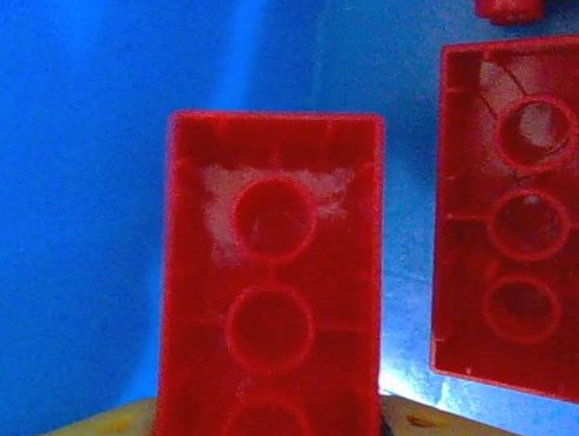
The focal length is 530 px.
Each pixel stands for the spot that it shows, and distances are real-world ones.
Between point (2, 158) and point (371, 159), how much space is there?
0.171ft

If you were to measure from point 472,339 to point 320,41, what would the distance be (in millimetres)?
77

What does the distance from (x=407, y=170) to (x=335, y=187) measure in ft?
0.17

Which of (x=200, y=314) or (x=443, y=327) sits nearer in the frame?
(x=200, y=314)

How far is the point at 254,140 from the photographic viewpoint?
0.08m

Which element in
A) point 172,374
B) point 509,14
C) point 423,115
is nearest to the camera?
point 172,374

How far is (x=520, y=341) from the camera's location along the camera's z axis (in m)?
0.10

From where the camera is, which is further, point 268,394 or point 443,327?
point 443,327

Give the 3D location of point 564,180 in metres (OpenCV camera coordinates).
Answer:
(0.050, -0.007, 0.098)

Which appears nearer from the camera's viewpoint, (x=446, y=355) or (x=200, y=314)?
(x=200, y=314)

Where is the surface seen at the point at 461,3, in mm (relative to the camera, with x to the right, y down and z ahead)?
(36, -46, 115)

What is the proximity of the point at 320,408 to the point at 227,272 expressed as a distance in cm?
2.4

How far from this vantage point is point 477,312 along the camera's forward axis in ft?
0.36

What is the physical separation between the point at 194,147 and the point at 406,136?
63 mm

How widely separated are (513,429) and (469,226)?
0.06 m

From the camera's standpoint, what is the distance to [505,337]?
0.344 ft

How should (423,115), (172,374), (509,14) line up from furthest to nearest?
(423,115) > (509,14) > (172,374)

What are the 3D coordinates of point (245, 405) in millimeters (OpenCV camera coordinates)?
(-6, 27, 75)

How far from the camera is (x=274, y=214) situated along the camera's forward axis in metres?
0.08

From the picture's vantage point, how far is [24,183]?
73mm

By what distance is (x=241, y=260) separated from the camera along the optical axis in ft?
0.26

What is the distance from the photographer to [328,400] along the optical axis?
0.252 ft

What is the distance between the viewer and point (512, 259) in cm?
10.4
